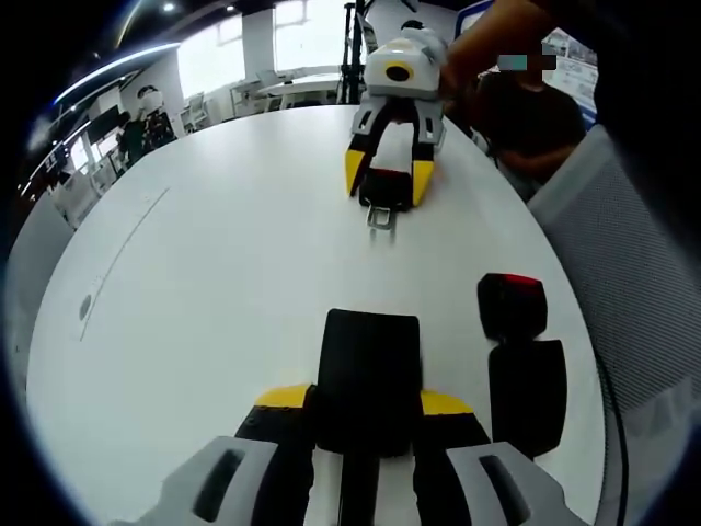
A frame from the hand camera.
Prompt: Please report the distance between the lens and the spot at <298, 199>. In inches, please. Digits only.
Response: 9.3

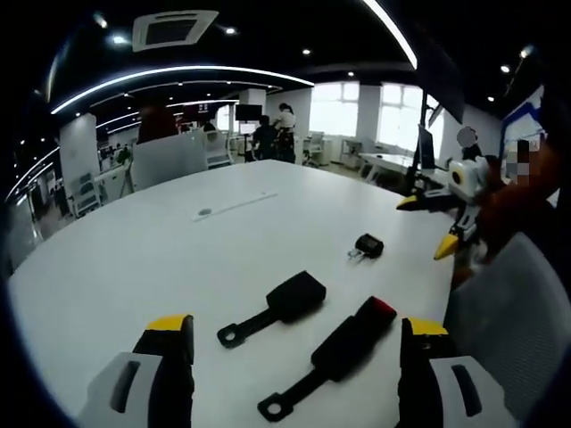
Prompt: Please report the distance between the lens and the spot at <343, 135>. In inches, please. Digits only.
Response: 180.4

